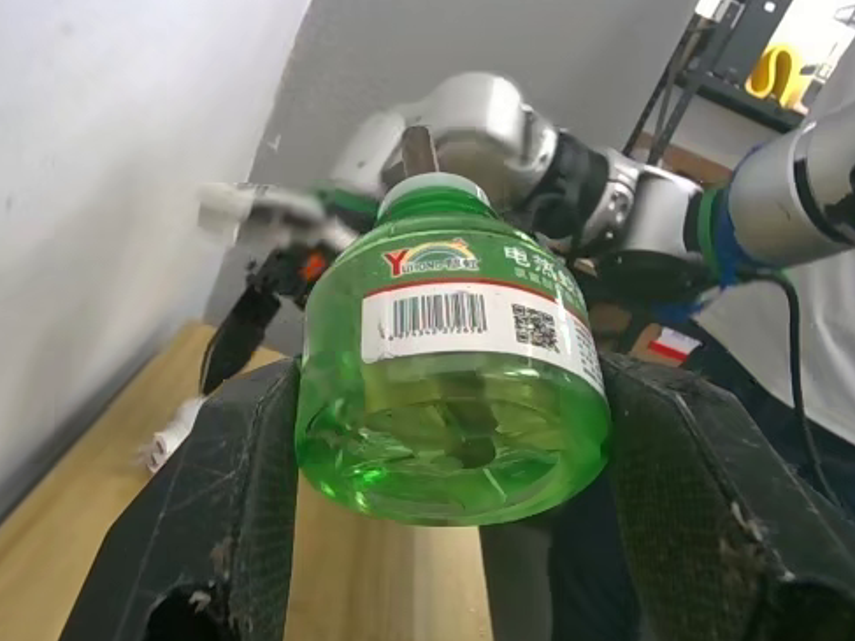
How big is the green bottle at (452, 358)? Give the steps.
Actual size ≈ 6.0 cm
Endpoints: (452, 174), (452, 524)
Size in the image = 524 - 174 = 350 px
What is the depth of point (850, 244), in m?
0.306
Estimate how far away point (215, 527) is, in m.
0.063
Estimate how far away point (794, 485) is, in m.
0.065
